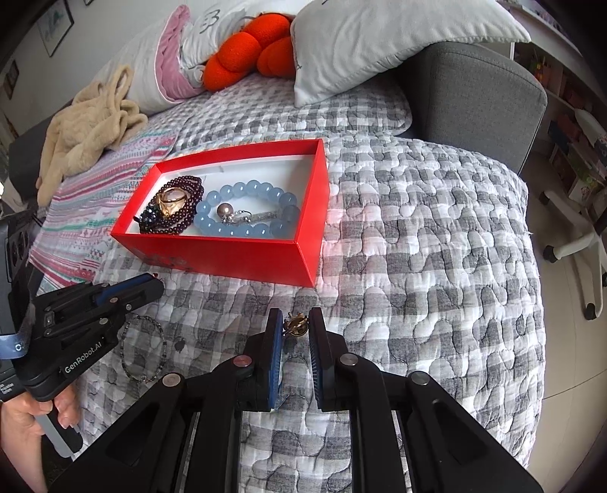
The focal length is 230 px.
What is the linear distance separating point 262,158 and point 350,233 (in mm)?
94

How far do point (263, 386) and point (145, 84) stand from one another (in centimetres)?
94.7

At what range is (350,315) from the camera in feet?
0.47

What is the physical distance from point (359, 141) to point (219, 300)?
224 millimetres

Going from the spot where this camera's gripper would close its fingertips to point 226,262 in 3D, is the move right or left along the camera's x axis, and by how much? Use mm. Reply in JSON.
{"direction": "left", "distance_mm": 49}

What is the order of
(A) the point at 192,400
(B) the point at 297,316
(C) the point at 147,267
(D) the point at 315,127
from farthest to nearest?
(D) the point at 315,127 → (C) the point at 147,267 → (B) the point at 297,316 → (A) the point at 192,400

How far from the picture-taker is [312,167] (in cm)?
14.0

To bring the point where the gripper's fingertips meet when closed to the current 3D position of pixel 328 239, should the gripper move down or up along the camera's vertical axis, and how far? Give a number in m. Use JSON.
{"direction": "up", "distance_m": 0.050}

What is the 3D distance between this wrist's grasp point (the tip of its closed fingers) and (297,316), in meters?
0.002

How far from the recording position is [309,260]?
0.454 feet

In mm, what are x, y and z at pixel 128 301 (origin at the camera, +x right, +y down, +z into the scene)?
(-128, 34, 140)

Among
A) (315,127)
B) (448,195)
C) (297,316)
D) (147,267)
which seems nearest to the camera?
(297,316)

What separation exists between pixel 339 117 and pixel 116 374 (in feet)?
1.38

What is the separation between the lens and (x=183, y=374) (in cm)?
14.3

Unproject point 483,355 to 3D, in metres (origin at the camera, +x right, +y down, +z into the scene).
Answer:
(0.126, 0.066, 0.108)

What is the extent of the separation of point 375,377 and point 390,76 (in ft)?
1.84

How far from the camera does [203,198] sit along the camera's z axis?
180 millimetres

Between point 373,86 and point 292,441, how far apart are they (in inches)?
20.52

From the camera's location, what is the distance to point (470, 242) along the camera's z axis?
14.9 centimetres

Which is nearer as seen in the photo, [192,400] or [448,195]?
[192,400]

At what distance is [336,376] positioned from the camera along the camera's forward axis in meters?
0.07

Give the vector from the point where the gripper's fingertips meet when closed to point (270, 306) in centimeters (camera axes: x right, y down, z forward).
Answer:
(-1.9, -0.2, 3.1)

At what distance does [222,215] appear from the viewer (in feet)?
0.52

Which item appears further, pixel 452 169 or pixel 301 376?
pixel 452 169

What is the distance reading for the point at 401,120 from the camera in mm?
276

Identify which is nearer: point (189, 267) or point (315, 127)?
point (189, 267)

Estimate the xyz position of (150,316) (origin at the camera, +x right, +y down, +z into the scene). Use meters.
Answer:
(-0.131, 0.054, 0.175)
